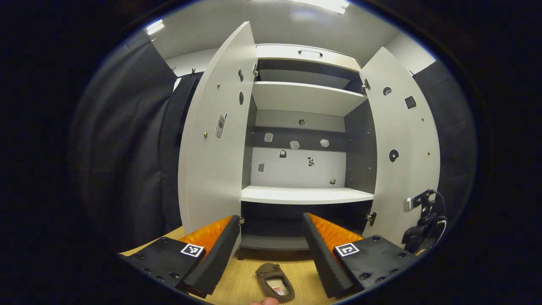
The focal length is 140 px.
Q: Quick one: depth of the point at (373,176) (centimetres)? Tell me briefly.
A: The distance from the camera to the point at (373,176) is 40.2 centimetres.
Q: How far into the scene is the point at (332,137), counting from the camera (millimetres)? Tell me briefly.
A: From the viewpoint of this photo, the point at (332,137) is 675 millimetres away.
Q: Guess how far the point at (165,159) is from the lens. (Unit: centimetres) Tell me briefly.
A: In camera coordinates, the point at (165,159) has a depth of 78.1 centimetres.
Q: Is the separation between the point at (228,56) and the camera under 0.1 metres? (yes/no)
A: no
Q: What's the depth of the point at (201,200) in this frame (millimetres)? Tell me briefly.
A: In this image, the depth of the point at (201,200) is roughly 168 millimetres.
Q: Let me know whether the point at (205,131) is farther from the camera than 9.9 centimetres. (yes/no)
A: yes
